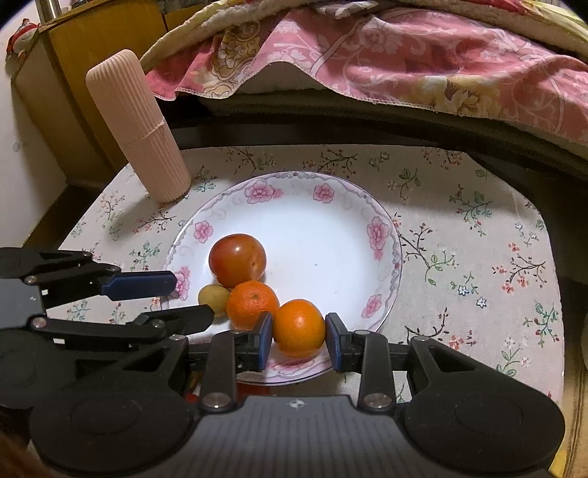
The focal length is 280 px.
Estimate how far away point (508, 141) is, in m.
0.19
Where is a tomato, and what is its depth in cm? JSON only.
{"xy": [237, 260], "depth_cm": 18.4}
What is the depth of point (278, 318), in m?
0.14
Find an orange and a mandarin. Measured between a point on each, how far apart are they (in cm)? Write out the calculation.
Orange: at (298, 327), depth ≈ 13.4 cm
Mandarin: at (253, 303), depth ≈ 16.9 cm
Gap across the image ≈ 2.9 cm
Depth gap = 16.9 − 13.4 = 3.5 cm
Total distance = √(gap across the image² + depth gap²) = √(2.9² + 3.5²) = 4.5 cm
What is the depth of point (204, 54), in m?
0.23
